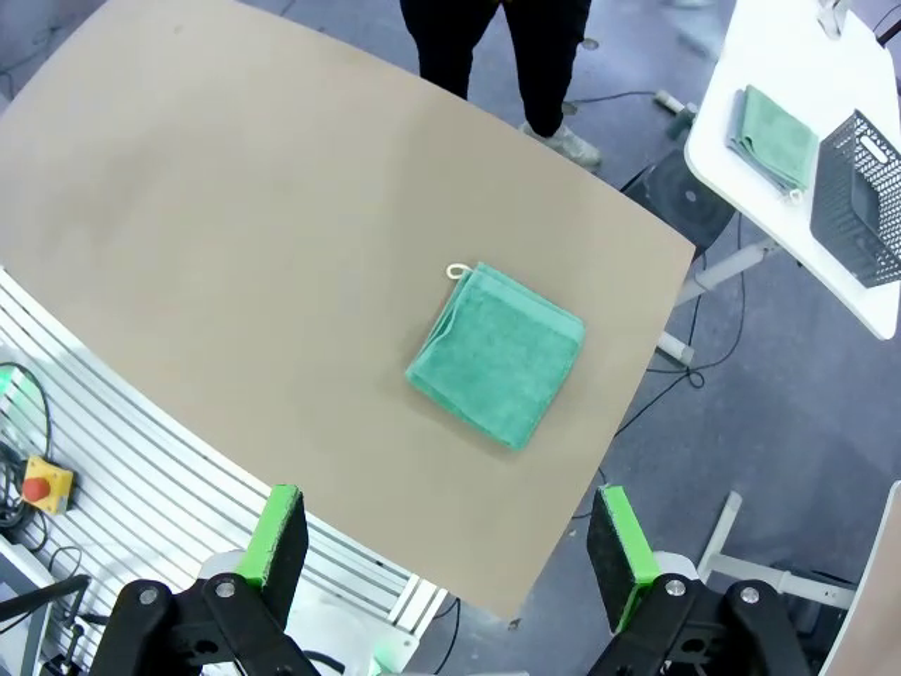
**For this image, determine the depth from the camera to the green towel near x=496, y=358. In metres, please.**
approximately 0.61 metres

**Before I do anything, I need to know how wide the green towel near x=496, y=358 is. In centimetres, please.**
approximately 17 centimetres

